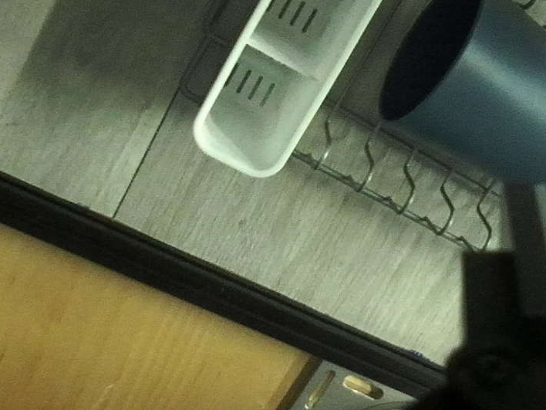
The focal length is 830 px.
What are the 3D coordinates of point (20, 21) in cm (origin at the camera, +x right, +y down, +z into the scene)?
(-12.7, -9.5, 47.0)

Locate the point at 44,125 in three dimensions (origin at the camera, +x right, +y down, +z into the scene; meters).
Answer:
(-0.120, -0.043, 0.488)

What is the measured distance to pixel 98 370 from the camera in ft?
1.77

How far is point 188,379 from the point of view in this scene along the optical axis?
541 mm

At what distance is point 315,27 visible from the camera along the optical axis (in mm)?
436

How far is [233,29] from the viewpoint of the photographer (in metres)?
0.47

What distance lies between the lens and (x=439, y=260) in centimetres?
51.5

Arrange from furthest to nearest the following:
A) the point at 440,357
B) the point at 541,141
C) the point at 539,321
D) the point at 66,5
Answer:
the point at 440,357
the point at 66,5
the point at 541,141
the point at 539,321

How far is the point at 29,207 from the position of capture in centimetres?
49.6

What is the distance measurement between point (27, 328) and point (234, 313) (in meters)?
0.12

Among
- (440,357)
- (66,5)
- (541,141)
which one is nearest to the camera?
(541,141)

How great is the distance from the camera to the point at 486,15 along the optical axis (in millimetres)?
385

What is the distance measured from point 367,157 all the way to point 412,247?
66 millimetres

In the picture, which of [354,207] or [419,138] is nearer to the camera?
[419,138]

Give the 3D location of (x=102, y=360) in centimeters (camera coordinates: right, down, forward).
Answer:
(-10.1, 9.5, 53.7)

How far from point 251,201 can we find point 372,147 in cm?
7.8

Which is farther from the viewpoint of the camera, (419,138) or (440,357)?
(440,357)

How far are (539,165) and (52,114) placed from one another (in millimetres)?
264

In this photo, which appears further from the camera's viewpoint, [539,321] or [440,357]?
[440,357]

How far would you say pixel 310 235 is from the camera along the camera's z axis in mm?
509

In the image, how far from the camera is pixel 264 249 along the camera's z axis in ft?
1.68

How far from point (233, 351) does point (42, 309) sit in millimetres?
113
